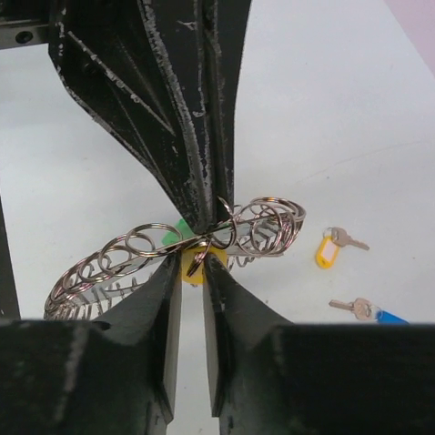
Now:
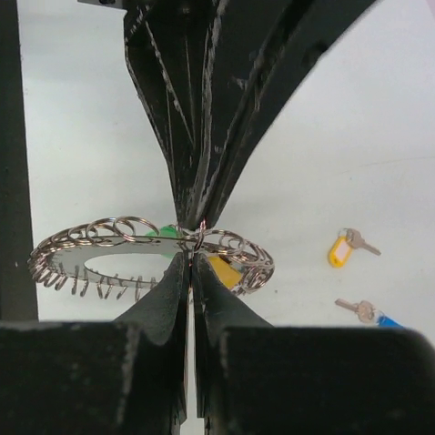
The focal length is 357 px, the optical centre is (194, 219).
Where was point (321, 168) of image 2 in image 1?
[297, 172]
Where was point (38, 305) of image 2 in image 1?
hidden
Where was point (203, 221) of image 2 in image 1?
moved
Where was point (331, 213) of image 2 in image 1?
[313, 215]
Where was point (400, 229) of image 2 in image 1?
[386, 221]
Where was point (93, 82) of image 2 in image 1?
[59, 122]
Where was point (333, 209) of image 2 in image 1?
[314, 211]
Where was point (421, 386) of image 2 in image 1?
on the gripper
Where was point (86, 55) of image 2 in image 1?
[50, 97]
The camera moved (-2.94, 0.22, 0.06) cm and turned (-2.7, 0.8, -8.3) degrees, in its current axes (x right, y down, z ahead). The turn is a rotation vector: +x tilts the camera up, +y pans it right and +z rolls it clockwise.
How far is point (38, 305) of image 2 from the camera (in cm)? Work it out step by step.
Same point in image 1: hidden, so can't triangulate
Depth by eye: about 33.6 cm
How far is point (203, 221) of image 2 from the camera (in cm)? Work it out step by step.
Same point in image 1: it moved, so can't triangulate
Depth by eye: about 14.8 cm
